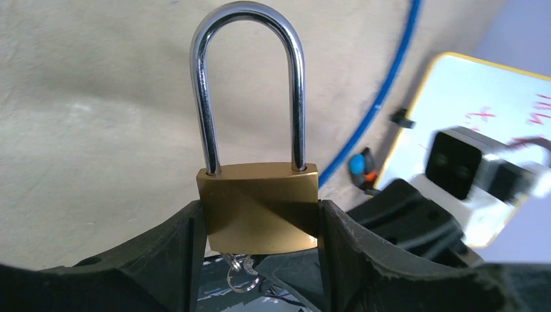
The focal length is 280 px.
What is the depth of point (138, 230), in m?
0.231
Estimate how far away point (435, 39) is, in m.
0.447
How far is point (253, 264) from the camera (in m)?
0.149
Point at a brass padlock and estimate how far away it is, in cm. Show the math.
Pixel: (258, 196)
Edge pixels: (200, 130), (304, 124)
Size in the image = √((304 - 200)² + (130 - 124)²) = 104 px
Physical size ≈ 4.6 cm
Distance from the camera = focal length × physical size / size in the image = 280 × 4.6 / 104 = 12.4 cm
